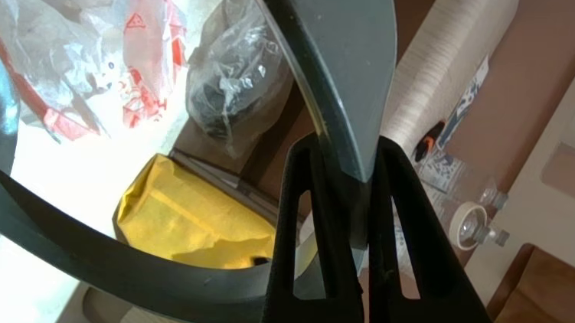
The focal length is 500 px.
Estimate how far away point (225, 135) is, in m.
0.939
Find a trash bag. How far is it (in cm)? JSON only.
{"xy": [238, 83], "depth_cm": 82.0}
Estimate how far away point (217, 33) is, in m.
0.846
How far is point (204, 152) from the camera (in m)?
0.998
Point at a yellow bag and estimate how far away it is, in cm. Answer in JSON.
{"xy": [181, 220], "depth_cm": 84.9}
